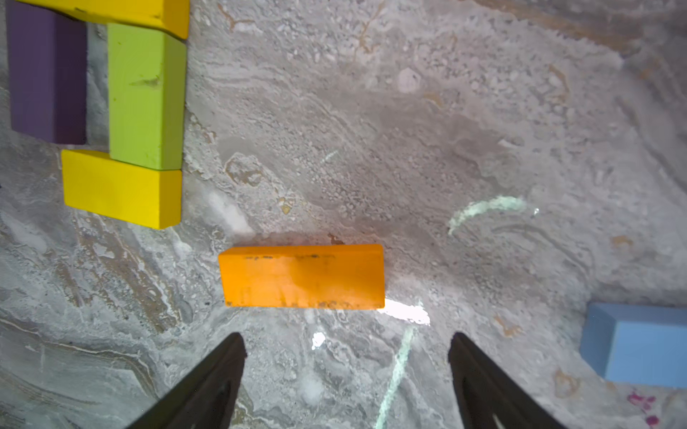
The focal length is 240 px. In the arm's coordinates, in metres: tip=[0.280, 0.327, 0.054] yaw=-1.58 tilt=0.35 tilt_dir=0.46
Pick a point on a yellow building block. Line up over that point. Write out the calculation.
Yellow building block: pixel (156, 14)
Where the gripper would land: (353, 310)
Offset right in the picture ≈ -0.090 m
Offset up in the picture ≈ 0.128 m
Picture right, in the arm's axes = (cos(yaw), sin(yaw)) = (cos(-1.58), sin(-1.58)) = (-0.009, -1.000)
Picture up, in the arm's axes = (-sin(yaw), cos(yaw)) = (1.000, -0.009)
Move = offset right × picture right + offset up × picture up = -0.090 × (-0.009, -1.000) + 0.128 × (1.000, -0.009) = (0.129, 0.089) m
Goal = tip + move = (0.280, 0.327) + (0.129, 0.089) = (0.409, 0.416) m
Distance to move = √(0.129² + 0.089²) = 0.157 m
Already lined up (within 0.02 m)? 0.157 ≥ 0.02, so no
